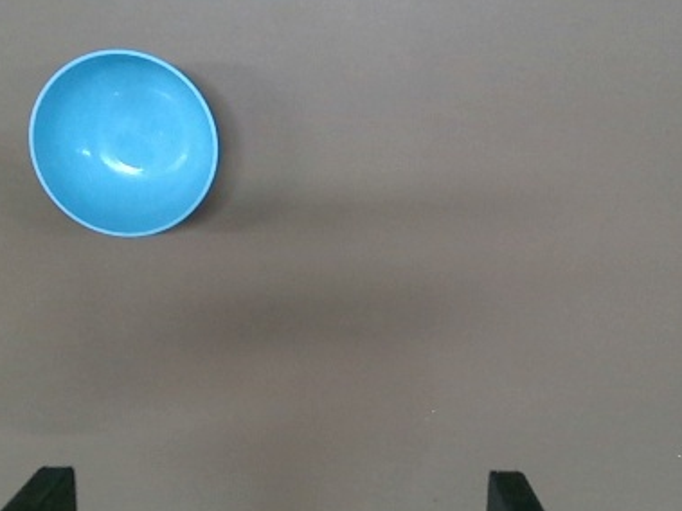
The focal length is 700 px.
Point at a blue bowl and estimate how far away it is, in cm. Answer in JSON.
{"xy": [121, 132], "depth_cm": 53.4}
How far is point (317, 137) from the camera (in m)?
0.553
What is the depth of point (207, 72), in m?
0.538
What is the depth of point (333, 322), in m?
0.594
